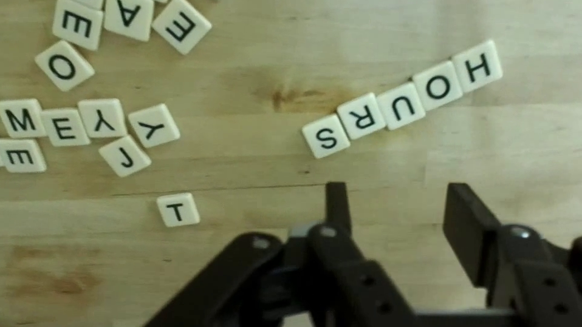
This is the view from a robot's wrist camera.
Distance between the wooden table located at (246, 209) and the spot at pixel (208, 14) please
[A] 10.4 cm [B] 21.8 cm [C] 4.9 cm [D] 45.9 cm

[A]

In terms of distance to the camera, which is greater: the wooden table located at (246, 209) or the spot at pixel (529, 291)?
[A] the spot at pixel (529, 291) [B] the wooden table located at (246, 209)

[B]

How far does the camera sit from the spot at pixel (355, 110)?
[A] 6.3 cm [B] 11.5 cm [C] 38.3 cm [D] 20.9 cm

[D]

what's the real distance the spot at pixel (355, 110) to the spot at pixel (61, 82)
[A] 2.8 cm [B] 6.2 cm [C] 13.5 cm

[C]

